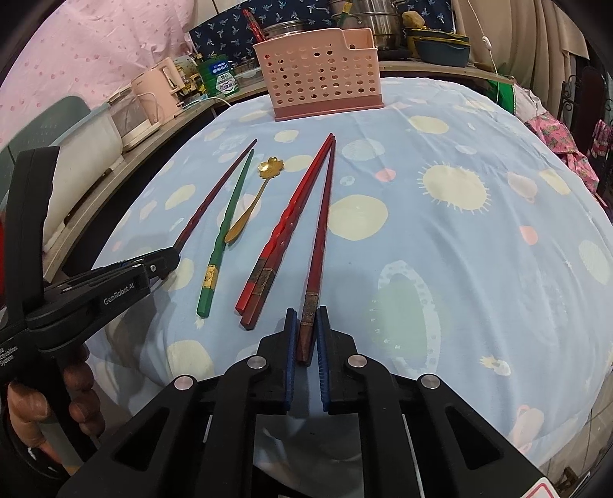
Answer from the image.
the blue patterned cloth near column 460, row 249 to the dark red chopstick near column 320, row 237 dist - 9.5 centimetres
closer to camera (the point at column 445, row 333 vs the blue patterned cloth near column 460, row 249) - the point at column 445, row 333
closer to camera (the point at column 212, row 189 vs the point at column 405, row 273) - the point at column 405, row 273
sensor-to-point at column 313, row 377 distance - 10.6 centimetres
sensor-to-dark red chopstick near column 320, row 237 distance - 16.0 centimetres
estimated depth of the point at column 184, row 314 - 14.9 centimetres
